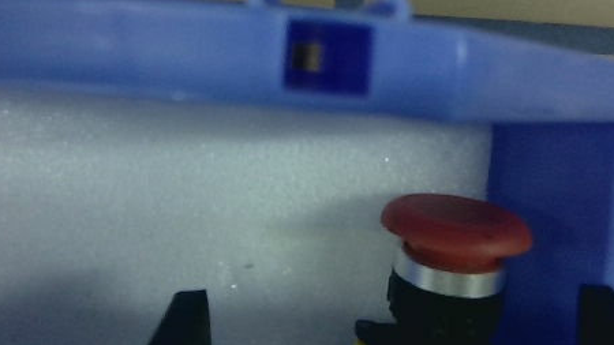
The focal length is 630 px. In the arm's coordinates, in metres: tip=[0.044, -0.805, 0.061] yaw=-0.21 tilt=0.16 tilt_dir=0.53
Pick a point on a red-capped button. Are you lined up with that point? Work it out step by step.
Red-capped button: pixel (456, 261)
Going straight down, the gripper lands at: (380, 289)
Offset right in the image ≈ 0.017 m
Offset up in the image ≈ 0.012 m
Image right, in the arm's axes = (cos(yaw), sin(yaw)) = (cos(-0.21), sin(-0.21)) = (0.978, -0.208)
Image up, in the arm's axes = (-sin(yaw), cos(yaw)) = (0.208, 0.978)
Move = offset right × image right + offset up × image up = 0.017 × (0.978, -0.208) + 0.012 × (0.208, 0.978) = (0.019, 0.008) m
Target = tip + move = (0.044, -0.805) + (0.019, 0.008) = (0.063, -0.797) m
Length of the move = √(0.019² + 0.008²) = 0.021 m
Lined up (within 0.02 m)? 0.021 ≥ 0.02, so no
